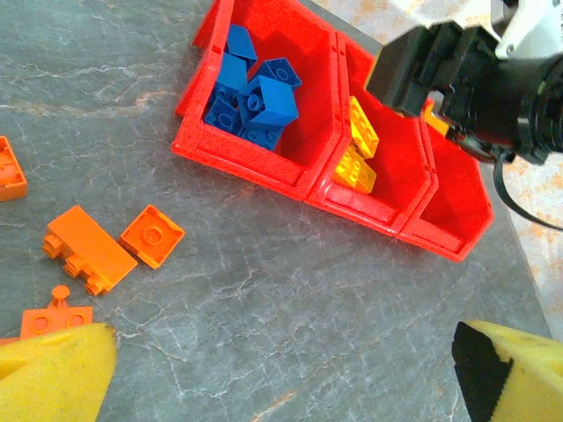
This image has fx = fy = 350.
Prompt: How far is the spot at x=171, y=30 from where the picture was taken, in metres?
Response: About 0.329 metres from the camera.

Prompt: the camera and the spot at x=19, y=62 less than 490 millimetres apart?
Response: Yes.

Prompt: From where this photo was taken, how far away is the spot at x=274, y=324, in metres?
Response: Maybe 0.274 metres.

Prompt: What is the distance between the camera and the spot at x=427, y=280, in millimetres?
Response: Its depth is about 415 millimetres.

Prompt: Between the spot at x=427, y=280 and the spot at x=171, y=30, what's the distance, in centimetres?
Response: About 39.2 centimetres, straight-line.

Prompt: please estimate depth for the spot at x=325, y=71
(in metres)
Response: It's 0.322 metres away.

